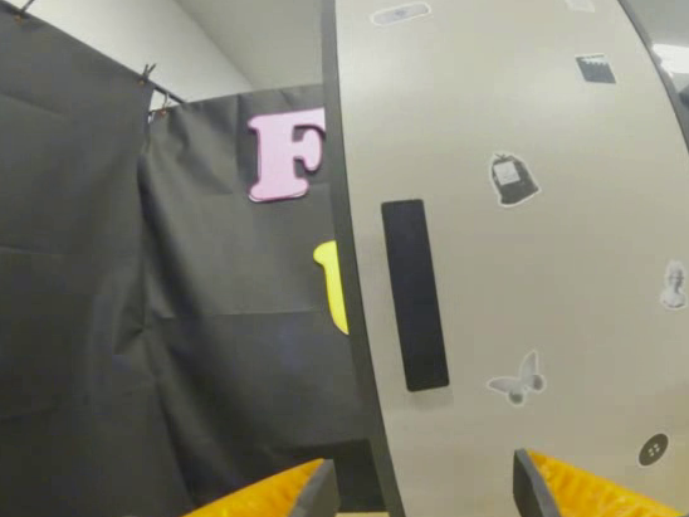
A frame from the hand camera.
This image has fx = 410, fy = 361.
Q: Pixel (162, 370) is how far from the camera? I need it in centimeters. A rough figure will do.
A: 95 cm
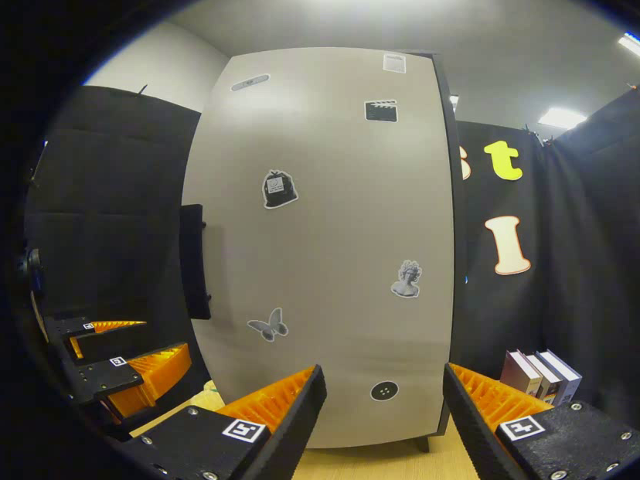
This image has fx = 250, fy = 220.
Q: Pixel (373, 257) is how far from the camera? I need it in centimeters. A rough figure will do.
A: 28 cm
